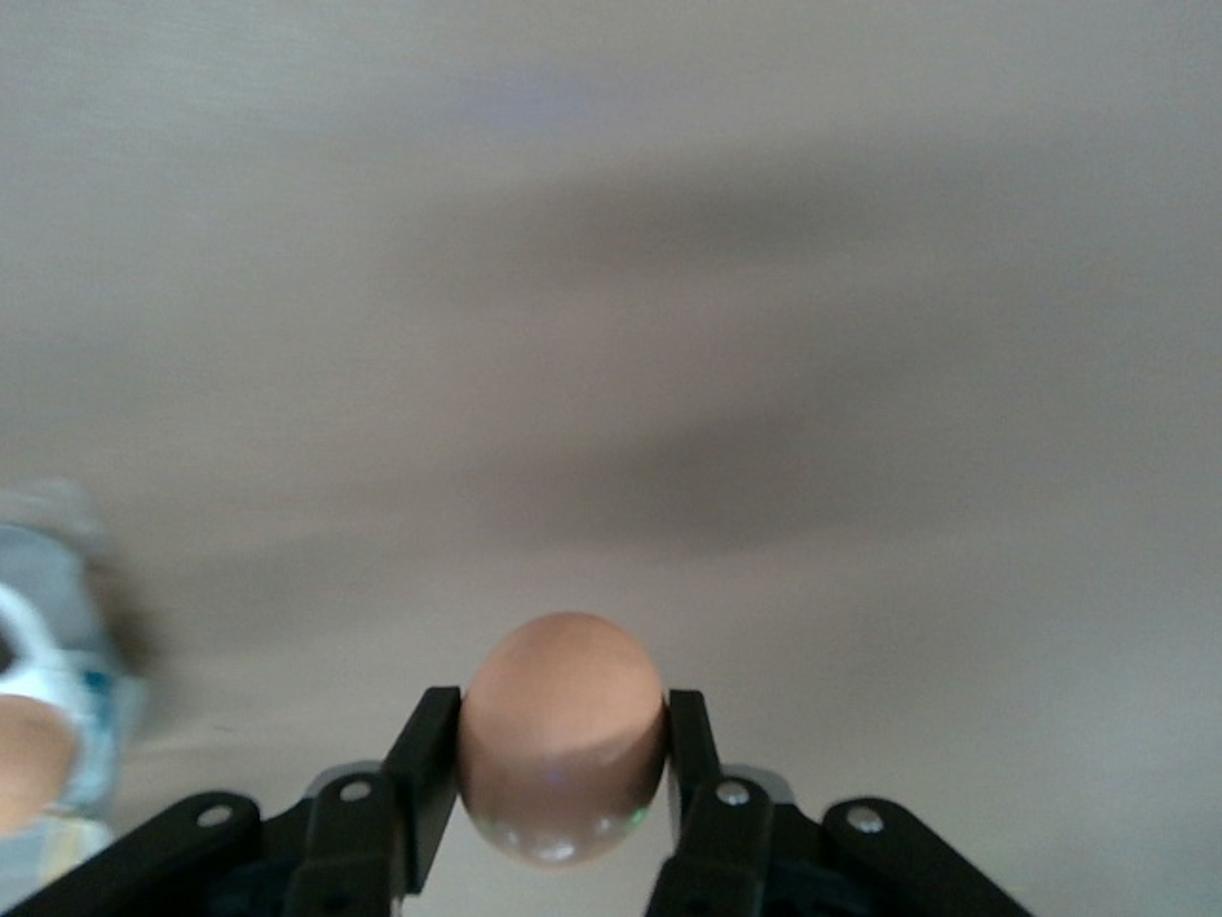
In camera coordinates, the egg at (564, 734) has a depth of 13.0 cm.
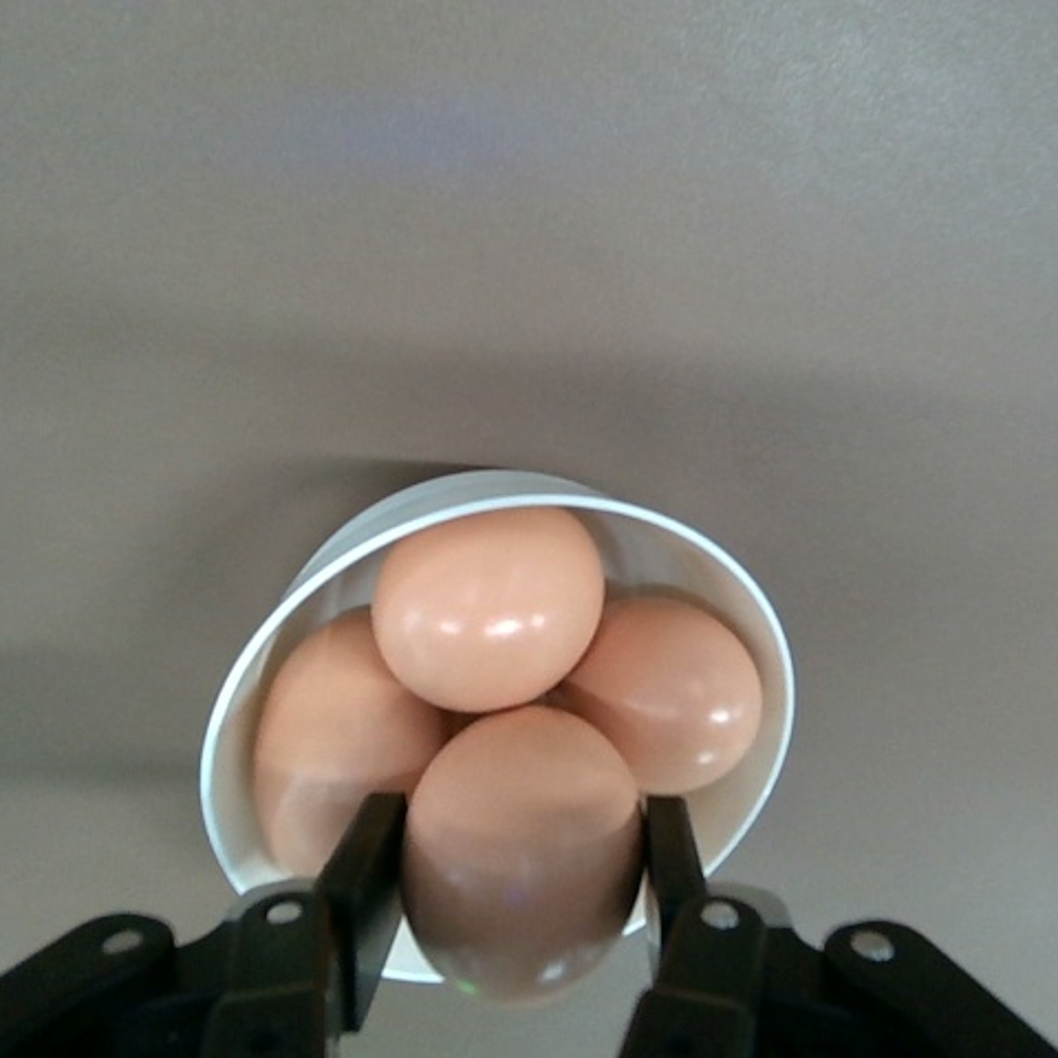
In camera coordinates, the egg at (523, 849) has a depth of 13.0 cm.
